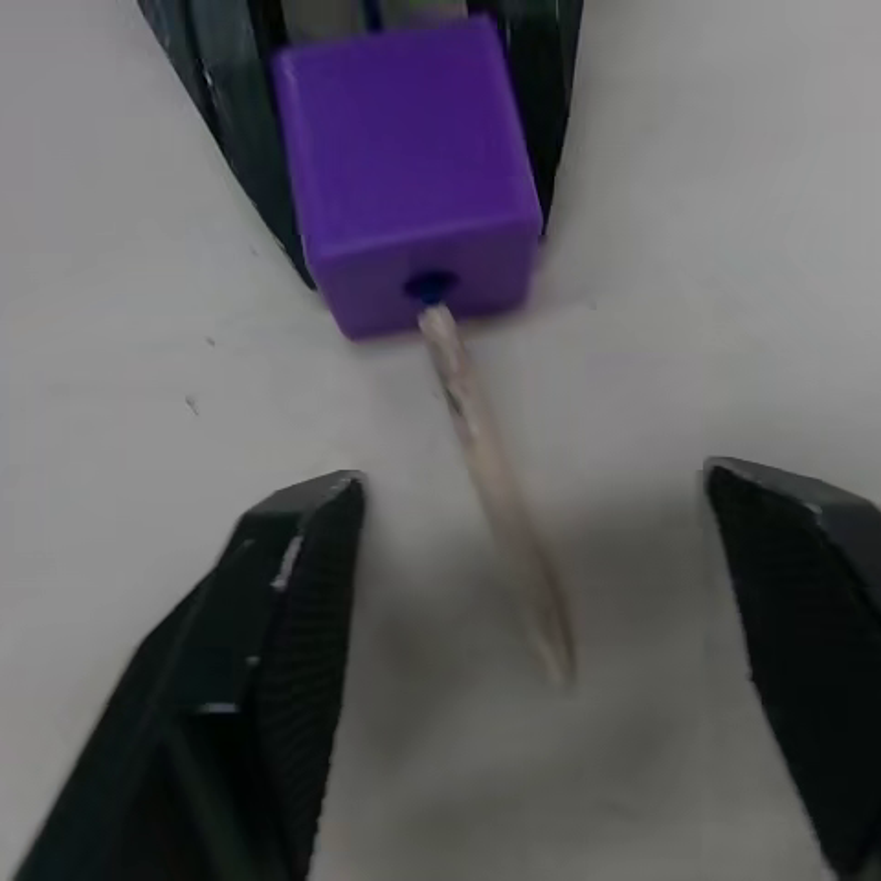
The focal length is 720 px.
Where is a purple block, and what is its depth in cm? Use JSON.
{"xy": [408, 160], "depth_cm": 8.9}
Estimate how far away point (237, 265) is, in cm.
11.1
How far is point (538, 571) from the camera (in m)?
0.099
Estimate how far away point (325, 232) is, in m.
0.087
